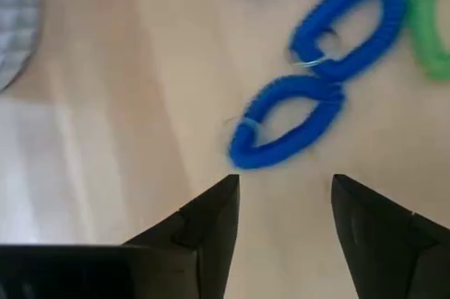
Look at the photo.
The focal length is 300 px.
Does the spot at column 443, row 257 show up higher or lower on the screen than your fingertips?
In the image, the spot at column 443, row 257 appears lower than the fingertips.
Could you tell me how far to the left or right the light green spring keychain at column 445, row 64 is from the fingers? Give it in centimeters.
Roughly 6.4 centimeters to the right for the light green spring keychain at column 445, row 64.
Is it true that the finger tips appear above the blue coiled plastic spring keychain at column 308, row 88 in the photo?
No.
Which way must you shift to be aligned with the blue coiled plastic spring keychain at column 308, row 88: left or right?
Right, no doubt.
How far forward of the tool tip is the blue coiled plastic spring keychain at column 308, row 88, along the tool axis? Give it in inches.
1.6 inches forward.
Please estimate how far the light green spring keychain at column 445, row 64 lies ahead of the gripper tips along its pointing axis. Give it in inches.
It's 1.0 inches.
